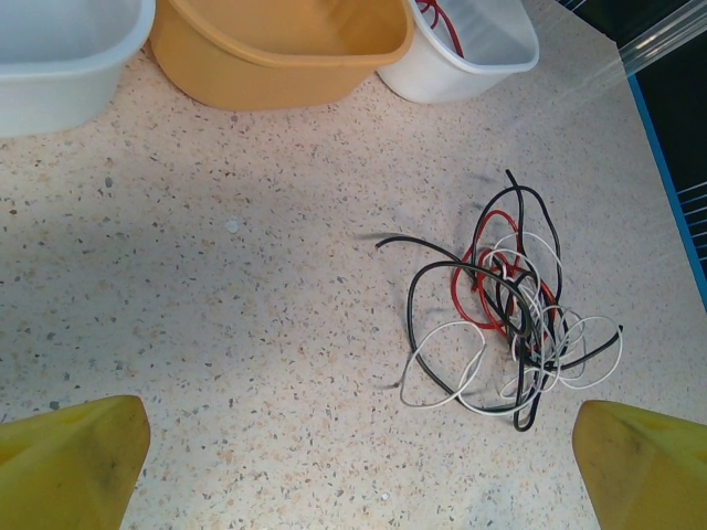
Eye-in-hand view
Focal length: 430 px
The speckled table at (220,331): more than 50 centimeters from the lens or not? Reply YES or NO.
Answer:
NO
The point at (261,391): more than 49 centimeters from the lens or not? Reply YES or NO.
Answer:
NO
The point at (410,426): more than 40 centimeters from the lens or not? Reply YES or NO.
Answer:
NO
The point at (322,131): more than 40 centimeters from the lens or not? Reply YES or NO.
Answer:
NO
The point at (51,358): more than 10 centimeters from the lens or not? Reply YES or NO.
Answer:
YES
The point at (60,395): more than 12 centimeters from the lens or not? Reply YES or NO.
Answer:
YES
